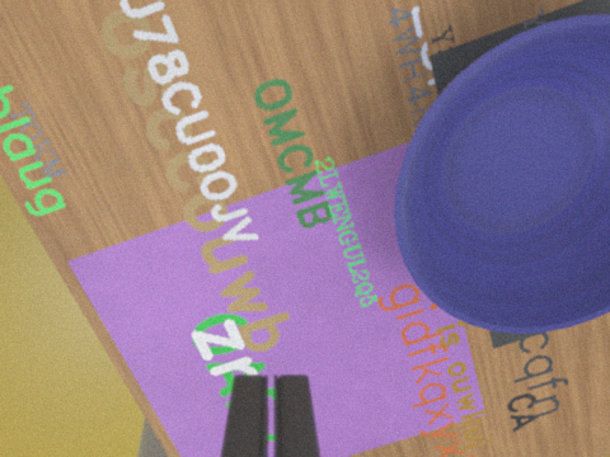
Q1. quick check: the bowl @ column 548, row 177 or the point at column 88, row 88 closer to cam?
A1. The point at column 88, row 88, by the look of it.

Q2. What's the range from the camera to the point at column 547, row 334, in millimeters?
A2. It's about 293 mm away.

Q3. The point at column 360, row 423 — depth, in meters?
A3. The point at column 360, row 423 sits about 0.305 m away.

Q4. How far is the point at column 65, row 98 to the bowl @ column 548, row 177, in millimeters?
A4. Around 203 mm.

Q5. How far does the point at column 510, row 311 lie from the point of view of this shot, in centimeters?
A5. I'd say 24.5 cm.

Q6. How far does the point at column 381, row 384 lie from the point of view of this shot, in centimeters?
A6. It's about 29.5 cm away.

